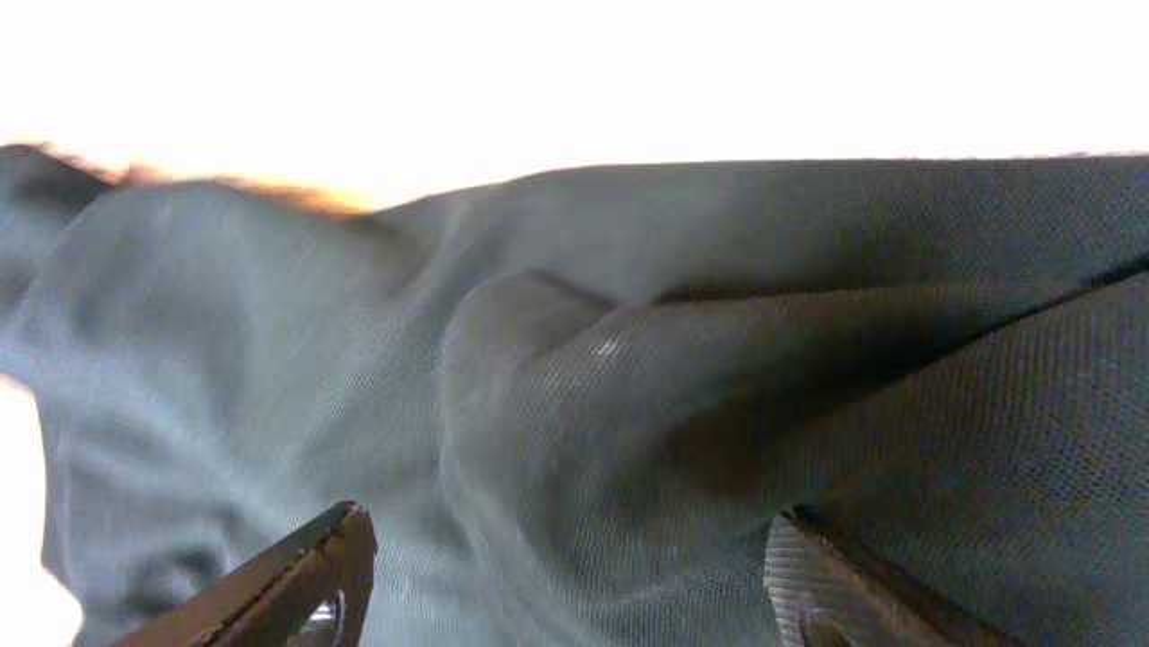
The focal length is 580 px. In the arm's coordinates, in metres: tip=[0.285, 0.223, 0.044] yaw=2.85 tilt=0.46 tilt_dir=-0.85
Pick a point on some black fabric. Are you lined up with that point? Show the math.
Black fabric: at (593, 360)
Going straight down, the gripper lands at: (584, 513)
Gap right in the image ≈ -0.001 m
Gap up in the image ≈ 0.026 m
Image right, in the arm's axes = (cos(yaw), sin(yaw)) = (cos(2.85), sin(2.85)) = (-0.958, 0.287)
Image up, in the arm's axes = (-sin(yaw), cos(yaw)) = (-0.287, -0.958)
Move = gap right · image right + gap up · image up = -0.001 · (-0.958, 0.287) + 0.026 · (-0.287, -0.958) = (-0.007, -0.025) m
Target = tip + move = (0.285, 0.223) + (-0.007, -0.025) = (0.278, 0.198) m
Distance to move = √((-0.007)² + (-0.025)²) = 0.026 m
Lined up (within 0.02 m)? 0.026 ≥ 0.02, so no
